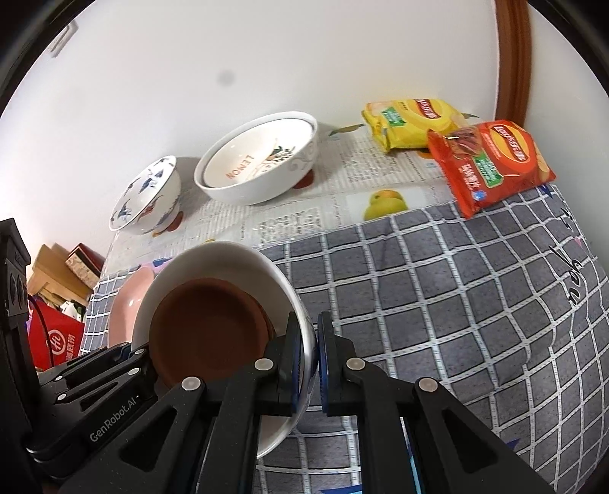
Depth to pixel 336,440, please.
153 mm from the camera.
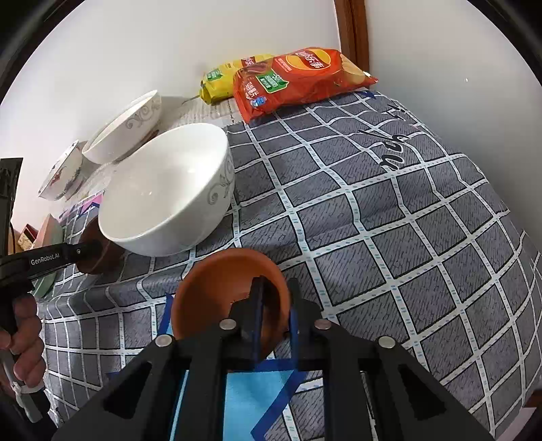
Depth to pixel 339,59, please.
211 mm from the camera.
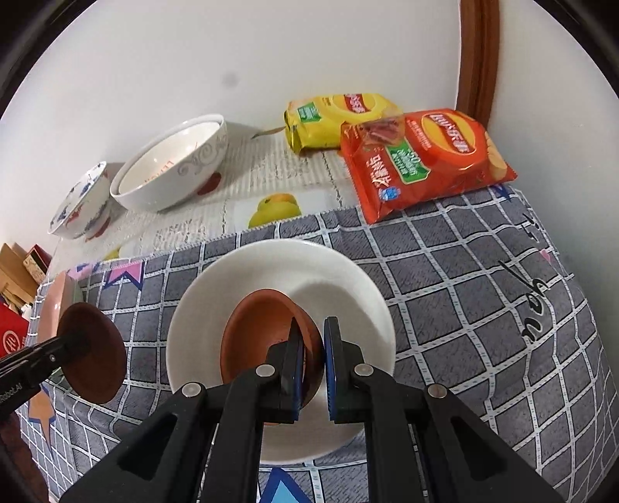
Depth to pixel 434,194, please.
194 mm from the camera.
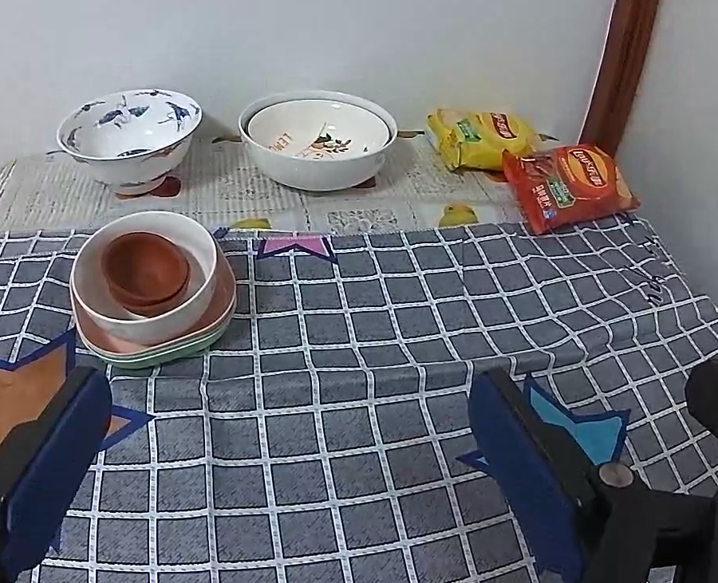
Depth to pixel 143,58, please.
552 mm from the camera.
